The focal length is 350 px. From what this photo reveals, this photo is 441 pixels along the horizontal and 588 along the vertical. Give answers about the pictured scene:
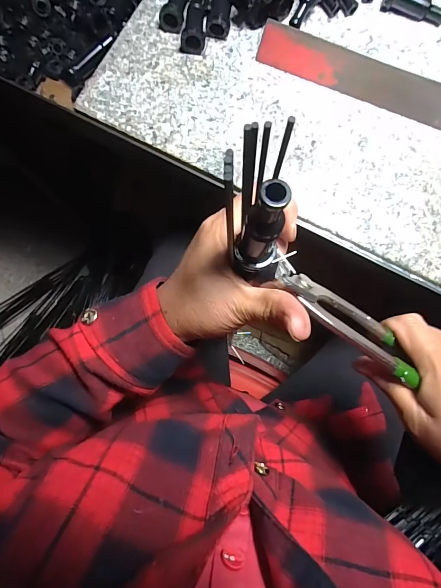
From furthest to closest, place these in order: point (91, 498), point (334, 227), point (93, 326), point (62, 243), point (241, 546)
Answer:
point (62, 243), point (334, 227), point (93, 326), point (241, 546), point (91, 498)

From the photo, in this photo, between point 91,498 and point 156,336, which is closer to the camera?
point 91,498

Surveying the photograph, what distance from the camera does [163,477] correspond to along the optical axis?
211 mm

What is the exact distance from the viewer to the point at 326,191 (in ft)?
1.11

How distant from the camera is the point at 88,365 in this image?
0.24 metres

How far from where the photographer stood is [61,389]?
25.5 cm

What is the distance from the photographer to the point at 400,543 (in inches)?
8.00

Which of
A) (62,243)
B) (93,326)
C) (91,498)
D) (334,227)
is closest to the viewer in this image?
(91,498)

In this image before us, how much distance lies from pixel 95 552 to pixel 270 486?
11.3 cm

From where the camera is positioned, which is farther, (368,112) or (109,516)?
(368,112)

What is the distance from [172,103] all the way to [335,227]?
20.5cm

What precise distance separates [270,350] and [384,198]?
783mm

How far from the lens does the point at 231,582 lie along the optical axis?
178 mm

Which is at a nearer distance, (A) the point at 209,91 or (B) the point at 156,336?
(B) the point at 156,336

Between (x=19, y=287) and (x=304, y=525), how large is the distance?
1.18m

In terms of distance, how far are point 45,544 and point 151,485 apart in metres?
0.06

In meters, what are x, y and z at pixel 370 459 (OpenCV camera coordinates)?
(0.188, 0.208, 0.441)

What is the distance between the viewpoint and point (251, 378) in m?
0.61

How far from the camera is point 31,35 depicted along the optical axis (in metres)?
0.37

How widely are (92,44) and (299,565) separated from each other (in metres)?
0.47

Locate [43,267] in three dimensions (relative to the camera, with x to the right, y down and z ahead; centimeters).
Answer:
(-57.7, -8.8, 114.8)

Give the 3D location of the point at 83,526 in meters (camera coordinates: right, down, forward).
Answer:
(-0.065, 0.111, 0.168)

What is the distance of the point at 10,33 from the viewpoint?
1.228 ft
